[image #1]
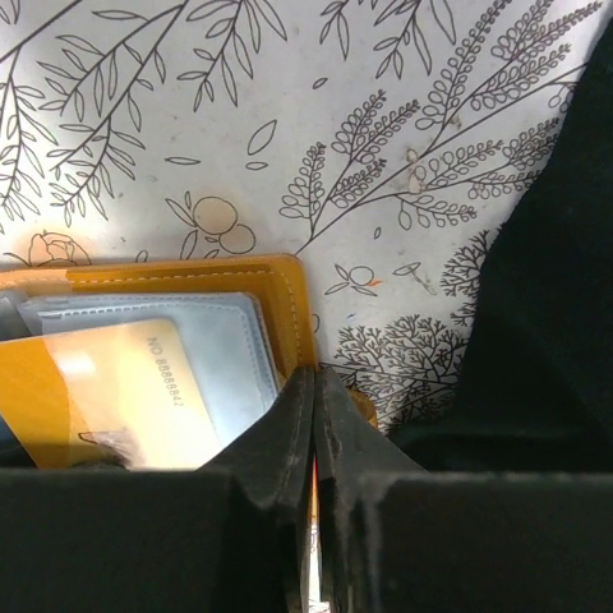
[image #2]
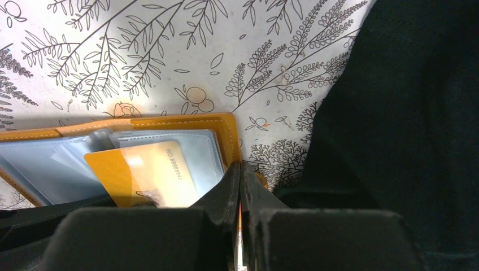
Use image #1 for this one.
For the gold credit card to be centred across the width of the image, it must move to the right.
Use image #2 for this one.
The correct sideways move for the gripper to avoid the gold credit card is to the right.
